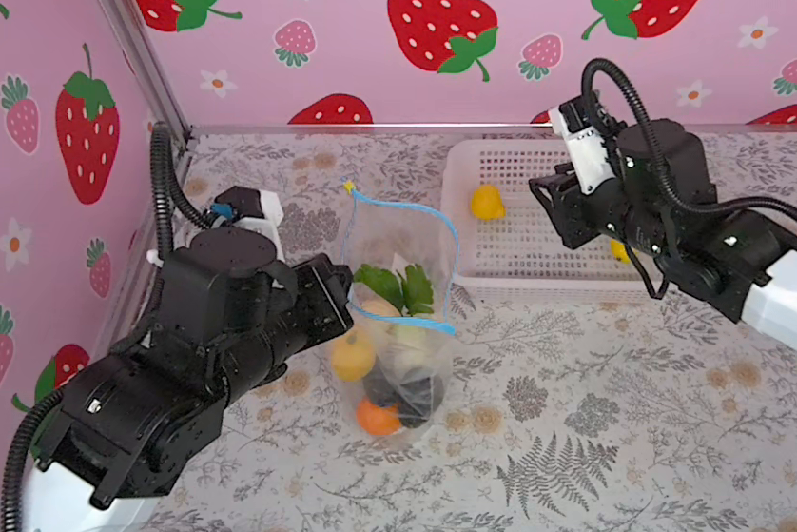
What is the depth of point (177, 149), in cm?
126.1
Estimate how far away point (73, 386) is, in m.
0.428
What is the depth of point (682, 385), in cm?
93.7
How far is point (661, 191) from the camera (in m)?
0.562
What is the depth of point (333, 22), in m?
1.113
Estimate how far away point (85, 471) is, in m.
0.409
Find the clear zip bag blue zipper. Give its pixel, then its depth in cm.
(409, 263), 85.0 cm
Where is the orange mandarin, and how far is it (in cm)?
(379, 421), 85.2 cm
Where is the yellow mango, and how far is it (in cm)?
(351, 361), 85.1 cm
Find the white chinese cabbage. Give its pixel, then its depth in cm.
(401, 350), 87.6 cm
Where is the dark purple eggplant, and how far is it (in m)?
(415, 396), 0.805 m
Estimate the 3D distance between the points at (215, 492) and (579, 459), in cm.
45.3
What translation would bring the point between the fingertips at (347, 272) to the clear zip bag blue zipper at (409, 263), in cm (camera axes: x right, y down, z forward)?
4.3, 0.8, 18.3
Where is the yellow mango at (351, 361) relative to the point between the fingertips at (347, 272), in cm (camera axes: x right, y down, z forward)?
-2.9, 12.9, 18.4
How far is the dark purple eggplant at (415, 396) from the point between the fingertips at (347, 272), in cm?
21.6
